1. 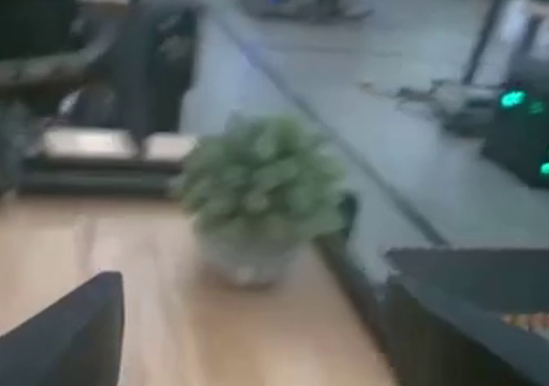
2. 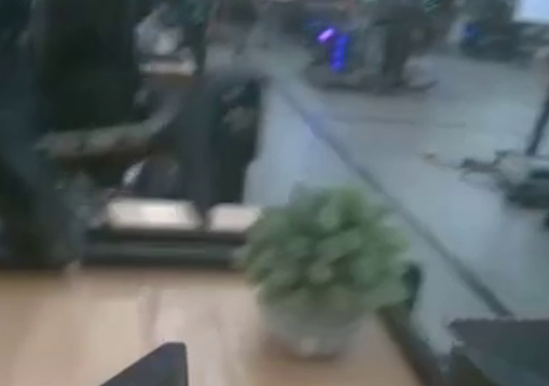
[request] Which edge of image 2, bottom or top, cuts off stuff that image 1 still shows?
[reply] bottom
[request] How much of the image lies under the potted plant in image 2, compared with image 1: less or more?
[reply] less
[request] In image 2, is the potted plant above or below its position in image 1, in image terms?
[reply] below
